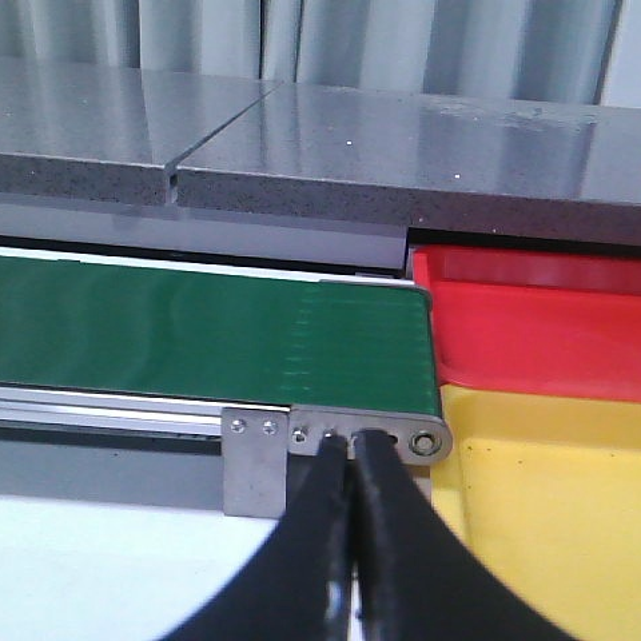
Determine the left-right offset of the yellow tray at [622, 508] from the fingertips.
5.8 inches to the right

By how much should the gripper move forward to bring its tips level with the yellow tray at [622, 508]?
8.2 inches

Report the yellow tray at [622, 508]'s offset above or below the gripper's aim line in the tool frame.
6.5 inches down

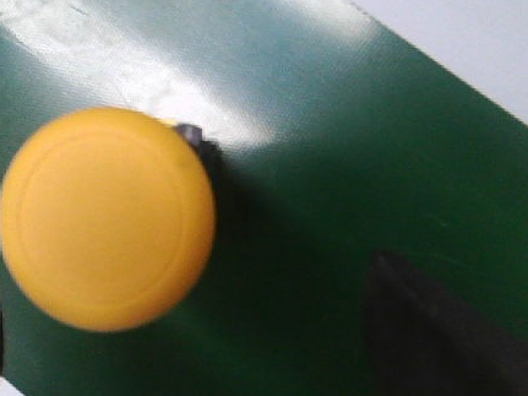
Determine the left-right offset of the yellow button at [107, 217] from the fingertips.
0.6 inches to the left

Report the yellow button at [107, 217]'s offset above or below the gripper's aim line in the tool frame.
0.8 inches up

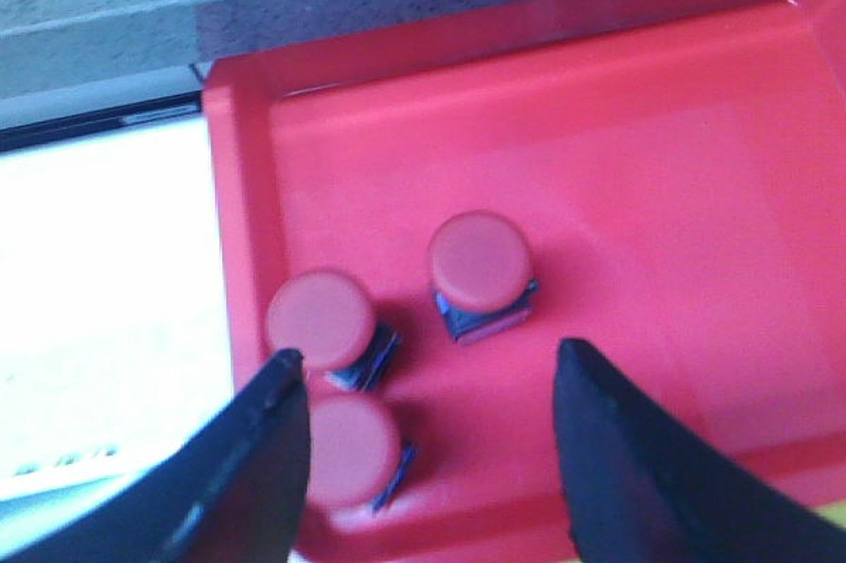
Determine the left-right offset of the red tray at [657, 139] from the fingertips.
4.3 inches to the right

